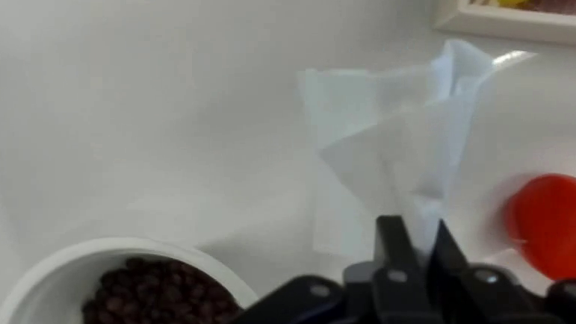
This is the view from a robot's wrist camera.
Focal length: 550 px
Given point 163,145 and point 402,317, the farther one from the lens is point 163,145.
The estimated depth of point 175,171 from the camera is 31.8 cm.
The camera is separated from point 278,261 by 32.2 cm.
Looking through the camera, point 369,186 is about 17.1 cm away.
